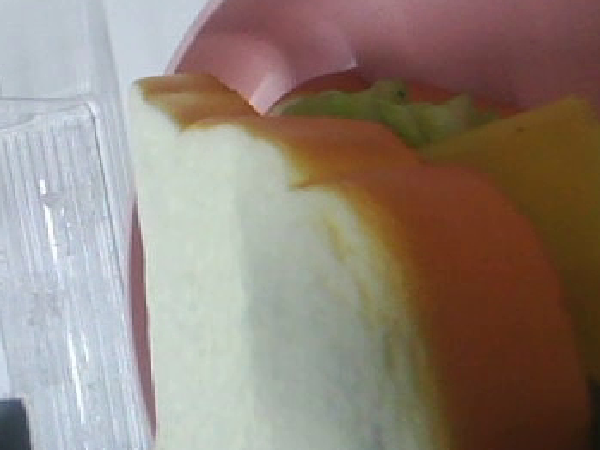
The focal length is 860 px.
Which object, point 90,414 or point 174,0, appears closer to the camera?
point 174,0

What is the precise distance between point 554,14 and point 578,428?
0.095 m

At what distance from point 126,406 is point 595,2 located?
0.767ft

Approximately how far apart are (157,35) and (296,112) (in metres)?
0.098

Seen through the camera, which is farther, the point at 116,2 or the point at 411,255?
the point at 116,2

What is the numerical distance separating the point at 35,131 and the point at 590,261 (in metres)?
0.257

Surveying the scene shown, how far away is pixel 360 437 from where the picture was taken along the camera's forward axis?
0.101m

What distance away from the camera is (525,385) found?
0.095m

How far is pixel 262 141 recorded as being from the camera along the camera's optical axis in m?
0.115

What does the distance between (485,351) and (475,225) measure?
0.015 meters

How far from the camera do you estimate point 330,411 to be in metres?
0.106

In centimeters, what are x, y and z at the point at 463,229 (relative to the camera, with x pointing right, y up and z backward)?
(1.8, 0.0, -9.8)

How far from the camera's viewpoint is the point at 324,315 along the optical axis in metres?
0.103

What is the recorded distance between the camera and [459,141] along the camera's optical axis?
15.2 centimetres

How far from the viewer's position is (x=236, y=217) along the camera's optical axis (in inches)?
4.85

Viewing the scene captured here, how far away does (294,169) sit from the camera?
109 millimetres

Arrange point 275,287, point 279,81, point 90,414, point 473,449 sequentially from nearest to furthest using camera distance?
1. point 473,449
2. point 275,287
3. point 279,81
4. point 90,414

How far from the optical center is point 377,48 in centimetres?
20.2

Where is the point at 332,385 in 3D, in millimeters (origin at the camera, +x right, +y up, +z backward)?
(4, -20, -104)

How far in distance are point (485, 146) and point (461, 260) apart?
0.186 ft

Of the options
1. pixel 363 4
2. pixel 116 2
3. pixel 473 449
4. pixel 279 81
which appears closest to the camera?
pixel 473 449

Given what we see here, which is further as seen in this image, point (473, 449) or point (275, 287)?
point (275, 287)

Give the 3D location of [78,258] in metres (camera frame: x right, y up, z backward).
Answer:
(-0.087, -0.013, -0.334)
